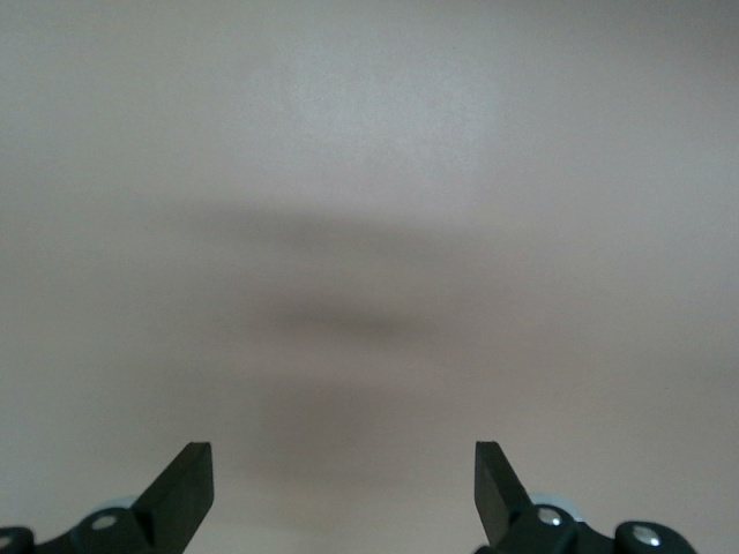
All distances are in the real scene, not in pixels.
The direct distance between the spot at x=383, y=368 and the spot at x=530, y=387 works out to 152 mm.
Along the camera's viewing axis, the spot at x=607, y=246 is 417 mm out.
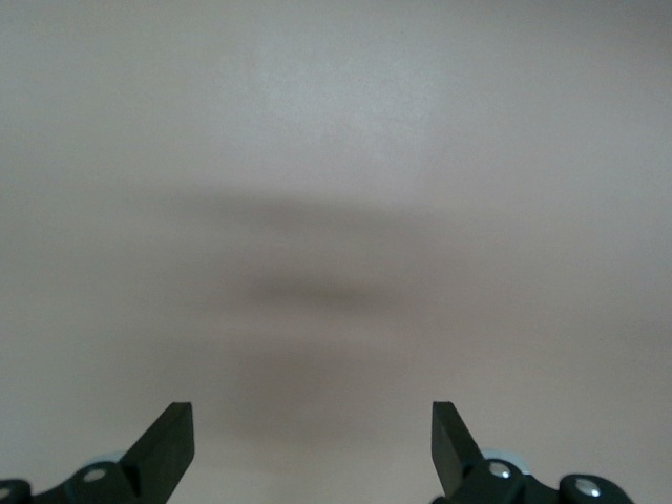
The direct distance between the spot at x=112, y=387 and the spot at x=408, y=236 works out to 392 mm.
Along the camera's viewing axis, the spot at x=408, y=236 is 439 mm out.
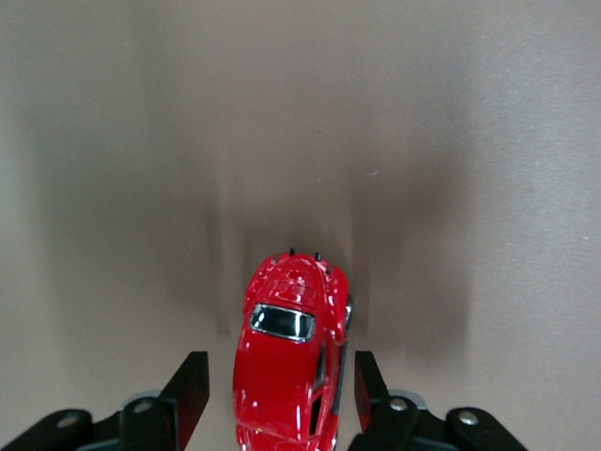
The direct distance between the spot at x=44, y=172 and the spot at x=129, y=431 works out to 166 mm.
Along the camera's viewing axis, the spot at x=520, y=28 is 121 mm out.
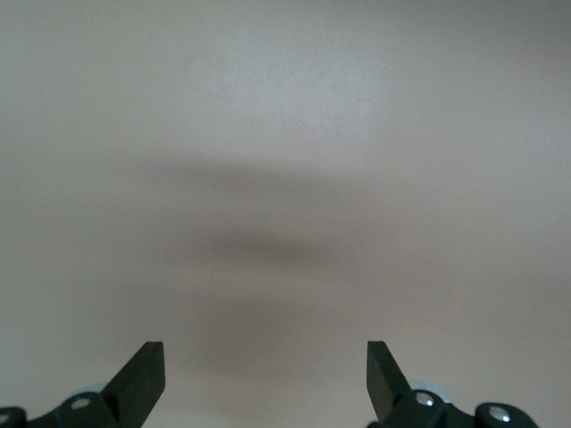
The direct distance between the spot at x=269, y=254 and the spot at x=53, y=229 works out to 279 mm.
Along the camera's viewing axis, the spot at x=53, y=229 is 438 mm out.
